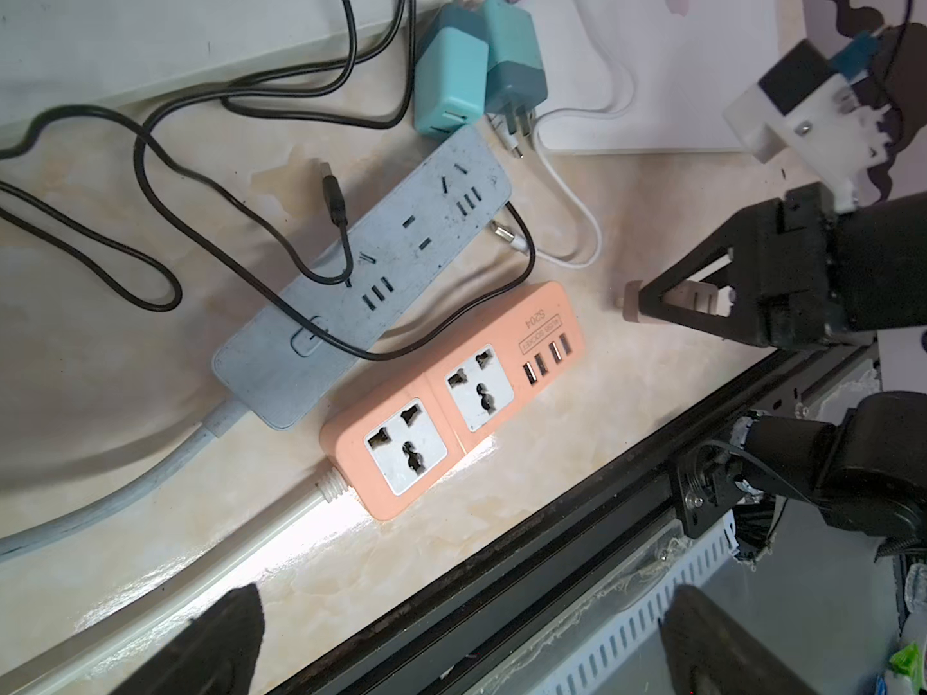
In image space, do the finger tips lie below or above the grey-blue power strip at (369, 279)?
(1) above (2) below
2
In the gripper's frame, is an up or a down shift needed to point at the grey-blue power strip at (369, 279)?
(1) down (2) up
2
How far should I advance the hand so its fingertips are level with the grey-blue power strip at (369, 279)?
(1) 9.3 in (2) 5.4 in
2
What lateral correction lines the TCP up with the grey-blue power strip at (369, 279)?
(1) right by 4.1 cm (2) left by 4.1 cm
2
